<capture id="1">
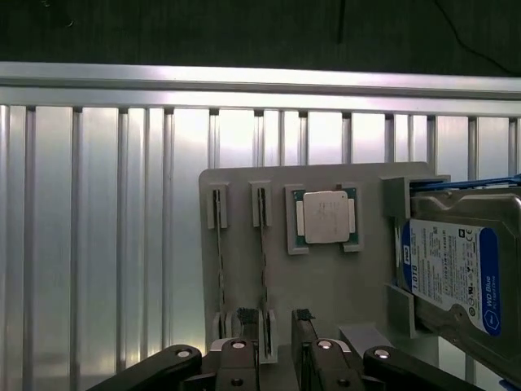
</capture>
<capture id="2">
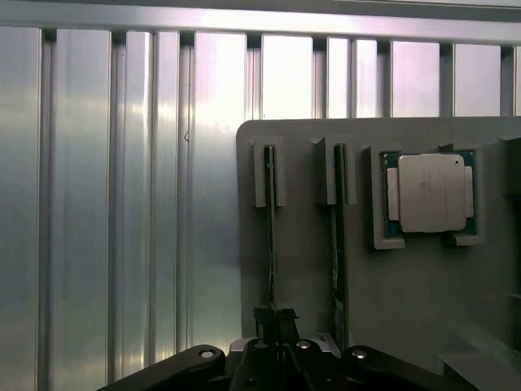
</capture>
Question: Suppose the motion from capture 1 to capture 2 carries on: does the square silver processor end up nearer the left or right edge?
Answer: right

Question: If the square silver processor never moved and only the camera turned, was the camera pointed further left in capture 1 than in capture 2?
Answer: no

